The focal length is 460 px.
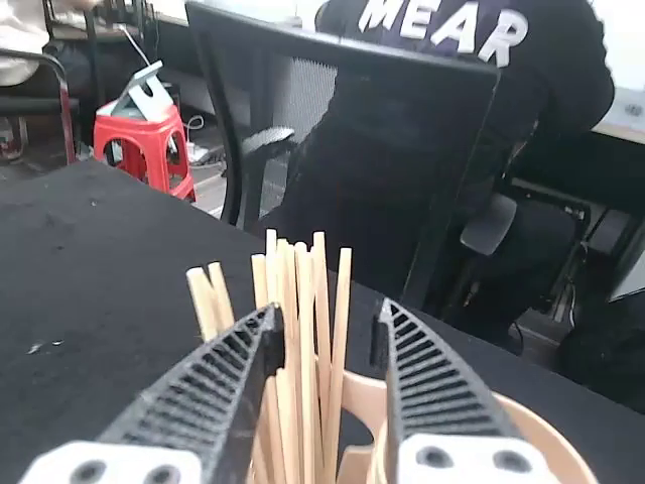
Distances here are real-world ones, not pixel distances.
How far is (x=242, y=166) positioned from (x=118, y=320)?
16.03 inches

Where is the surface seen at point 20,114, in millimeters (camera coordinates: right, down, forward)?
(-969, -397, 1502)

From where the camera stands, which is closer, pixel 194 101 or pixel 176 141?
pixel 176 141

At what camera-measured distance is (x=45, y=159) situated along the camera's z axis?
173.8 cm

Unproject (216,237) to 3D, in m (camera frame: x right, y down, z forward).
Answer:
(-0.117, 0.002, 0.532)

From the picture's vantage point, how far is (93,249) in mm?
498

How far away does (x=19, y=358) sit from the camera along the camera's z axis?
0.38m

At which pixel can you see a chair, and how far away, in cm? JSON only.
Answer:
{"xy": [333, 112], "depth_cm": 64.7}

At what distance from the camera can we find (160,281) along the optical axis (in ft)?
1.52

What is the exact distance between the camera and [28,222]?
0.53 meters

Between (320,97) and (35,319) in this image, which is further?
(320,97)

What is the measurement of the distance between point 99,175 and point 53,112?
46.18 inches

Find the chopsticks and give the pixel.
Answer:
(299, 304)

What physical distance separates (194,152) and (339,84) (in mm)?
1536

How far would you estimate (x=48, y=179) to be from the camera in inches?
23.89

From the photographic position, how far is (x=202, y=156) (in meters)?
2.01

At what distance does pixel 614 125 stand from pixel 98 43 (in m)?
1.68

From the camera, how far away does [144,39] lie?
1.81 m

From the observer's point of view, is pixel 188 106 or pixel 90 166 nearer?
pixel 90 166
